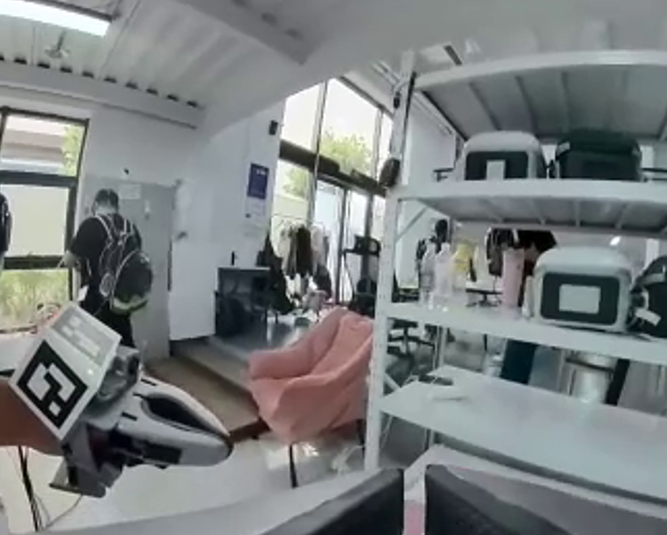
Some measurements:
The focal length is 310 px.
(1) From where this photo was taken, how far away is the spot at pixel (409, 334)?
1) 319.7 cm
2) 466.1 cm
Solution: 1
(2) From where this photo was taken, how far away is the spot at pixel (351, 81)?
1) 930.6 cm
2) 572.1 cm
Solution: 2
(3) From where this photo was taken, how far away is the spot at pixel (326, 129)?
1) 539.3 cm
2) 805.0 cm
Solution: 1
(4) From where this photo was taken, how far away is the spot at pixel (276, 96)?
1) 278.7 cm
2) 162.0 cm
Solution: 1
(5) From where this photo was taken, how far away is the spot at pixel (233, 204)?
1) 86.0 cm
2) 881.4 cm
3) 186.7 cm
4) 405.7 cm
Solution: 4
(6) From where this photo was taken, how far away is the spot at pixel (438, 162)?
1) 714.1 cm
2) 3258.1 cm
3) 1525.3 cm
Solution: 1
